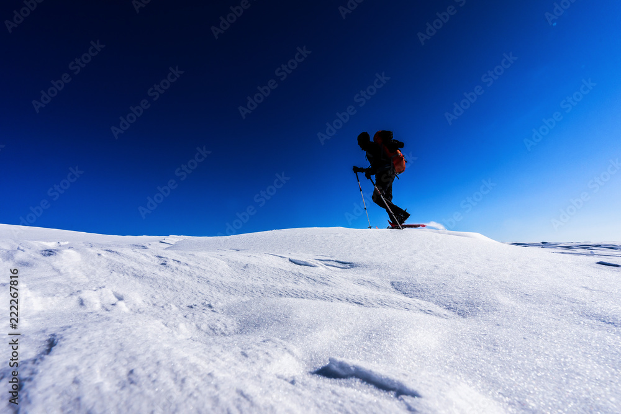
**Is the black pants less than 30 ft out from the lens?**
Yes.

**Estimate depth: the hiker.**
15.8 ft.

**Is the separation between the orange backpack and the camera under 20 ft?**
Yes.

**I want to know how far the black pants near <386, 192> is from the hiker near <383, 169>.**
1.3 ft.

